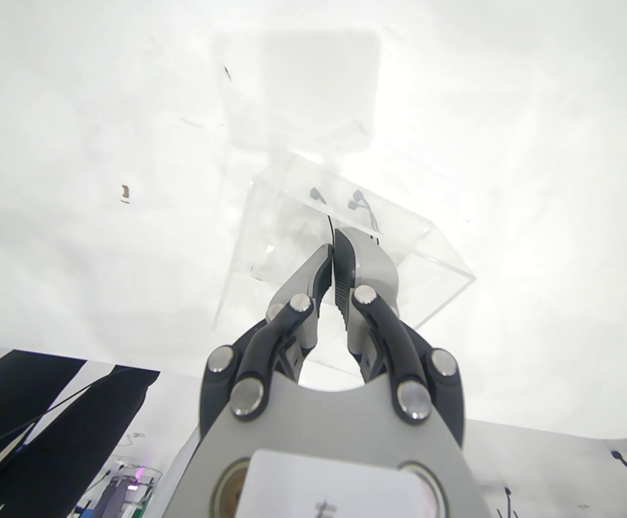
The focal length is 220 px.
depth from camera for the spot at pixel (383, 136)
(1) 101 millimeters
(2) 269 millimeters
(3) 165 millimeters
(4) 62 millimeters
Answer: (1)
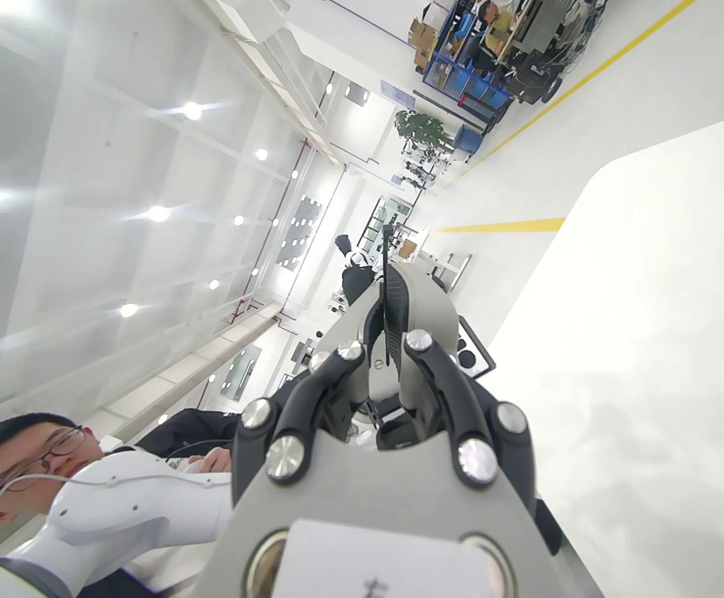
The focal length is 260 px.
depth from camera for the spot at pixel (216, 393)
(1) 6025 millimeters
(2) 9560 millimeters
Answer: (1)
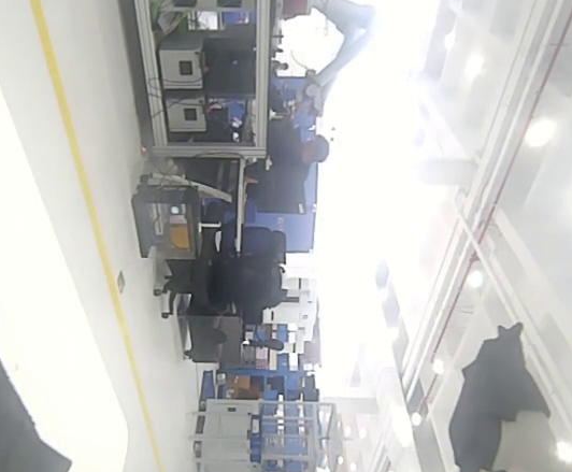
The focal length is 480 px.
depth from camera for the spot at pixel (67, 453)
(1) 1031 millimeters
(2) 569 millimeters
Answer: (2)
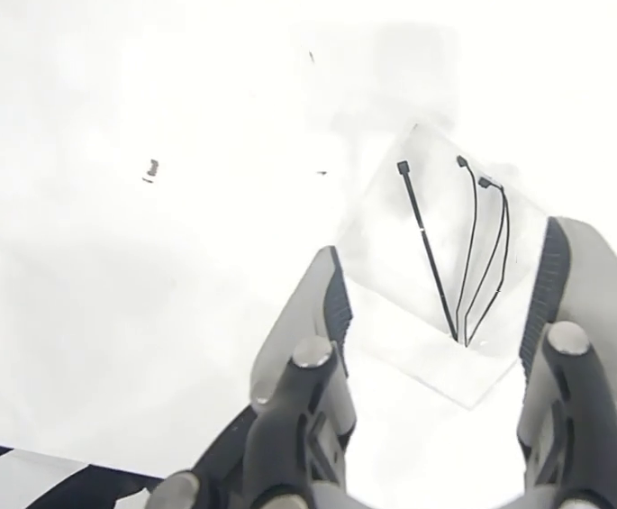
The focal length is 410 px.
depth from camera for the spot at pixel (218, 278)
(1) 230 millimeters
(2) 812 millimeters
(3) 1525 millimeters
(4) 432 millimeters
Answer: (1)
